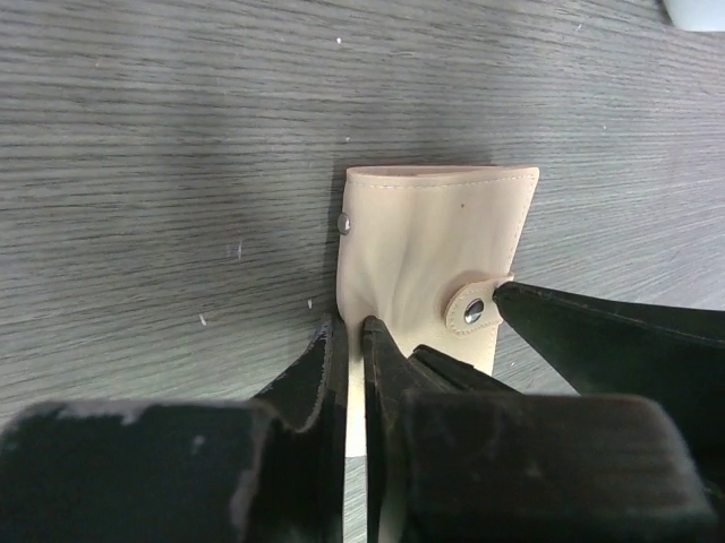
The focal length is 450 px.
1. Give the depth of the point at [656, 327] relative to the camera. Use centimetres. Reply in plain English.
Somewhere near 12.8 centimeters.
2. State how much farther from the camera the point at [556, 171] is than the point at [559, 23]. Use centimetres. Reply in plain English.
Just about 3.5 centimeters.
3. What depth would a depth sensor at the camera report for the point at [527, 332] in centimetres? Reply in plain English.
The depth is 16.6 centimeters.
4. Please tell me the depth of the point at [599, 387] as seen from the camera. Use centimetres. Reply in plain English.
Depth: 15.3 centimeters.
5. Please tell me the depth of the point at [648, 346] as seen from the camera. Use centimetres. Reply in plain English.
The point at [648, 346] sits about 13.1 centimeters away.
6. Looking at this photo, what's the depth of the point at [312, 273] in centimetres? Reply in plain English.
I'd estimate 14.2 centimeters.
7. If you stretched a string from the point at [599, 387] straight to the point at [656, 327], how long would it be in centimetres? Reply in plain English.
That's roughly 3.5 centimeters.
